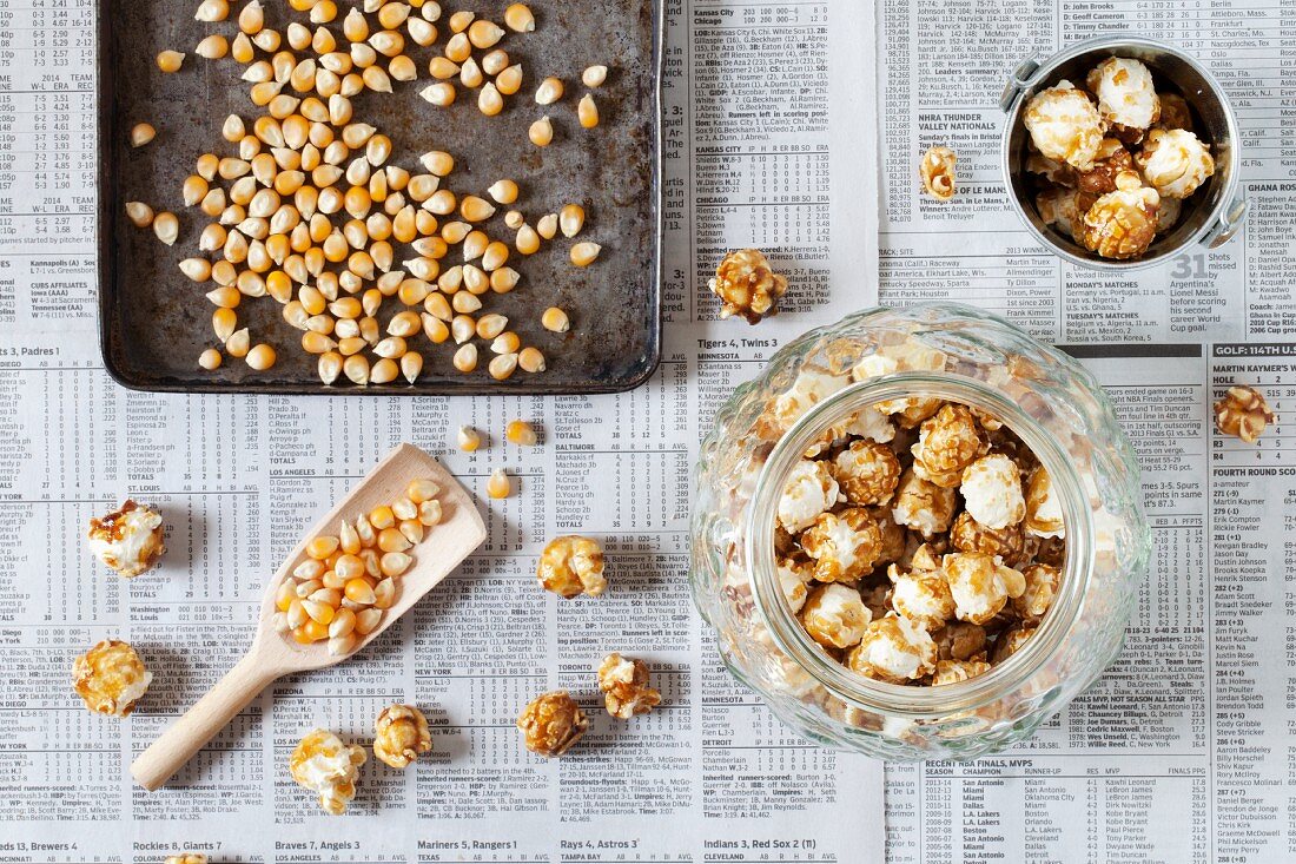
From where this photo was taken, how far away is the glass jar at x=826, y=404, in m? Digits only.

0.392

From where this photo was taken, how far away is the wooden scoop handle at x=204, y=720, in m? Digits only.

0.478

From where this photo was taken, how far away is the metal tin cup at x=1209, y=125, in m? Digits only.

0.456

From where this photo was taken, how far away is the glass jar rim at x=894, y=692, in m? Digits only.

0.393

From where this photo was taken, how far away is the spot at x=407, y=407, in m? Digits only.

0.485

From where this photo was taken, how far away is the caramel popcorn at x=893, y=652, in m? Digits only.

0.403

